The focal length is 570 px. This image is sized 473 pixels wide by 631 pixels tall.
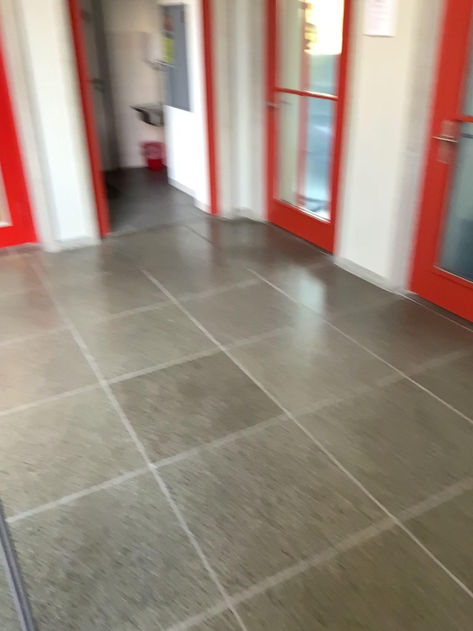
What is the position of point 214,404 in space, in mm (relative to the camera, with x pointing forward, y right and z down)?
(2695, -106, 422)

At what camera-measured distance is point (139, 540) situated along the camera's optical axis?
2004mm

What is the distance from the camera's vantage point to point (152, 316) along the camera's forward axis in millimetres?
3493

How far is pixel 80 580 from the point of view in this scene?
1.86 meters

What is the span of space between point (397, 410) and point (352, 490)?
58 cm

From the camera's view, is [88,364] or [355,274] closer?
[88,364]

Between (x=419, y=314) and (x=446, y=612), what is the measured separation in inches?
78.9

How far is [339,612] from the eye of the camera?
1744 millimetres

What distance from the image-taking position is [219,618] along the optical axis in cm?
174

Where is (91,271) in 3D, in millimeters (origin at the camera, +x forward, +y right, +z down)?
(4152, -1061, -322)

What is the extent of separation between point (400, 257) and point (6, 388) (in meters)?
2.43

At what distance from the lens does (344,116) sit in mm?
3872

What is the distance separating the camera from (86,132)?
4364 millimetres

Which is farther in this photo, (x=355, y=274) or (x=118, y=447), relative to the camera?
(x=355, y=274)

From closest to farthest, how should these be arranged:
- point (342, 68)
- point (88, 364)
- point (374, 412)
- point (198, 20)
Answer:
point (374, 412) < point (88, 364) < point (342, 68) < point (198, 20)

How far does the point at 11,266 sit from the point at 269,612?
3368mm

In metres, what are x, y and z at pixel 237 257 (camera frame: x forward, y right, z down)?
(4.33, 0.01, -0.44)

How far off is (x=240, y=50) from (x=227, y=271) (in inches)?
75.7

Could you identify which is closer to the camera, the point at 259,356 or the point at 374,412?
the point at 374,412

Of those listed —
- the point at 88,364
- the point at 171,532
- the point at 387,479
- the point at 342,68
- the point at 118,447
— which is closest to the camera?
the point at 171,532

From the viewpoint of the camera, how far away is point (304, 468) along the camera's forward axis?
2309mm

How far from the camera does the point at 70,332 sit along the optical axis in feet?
10.9

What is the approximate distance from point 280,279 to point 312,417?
1539 millimetres
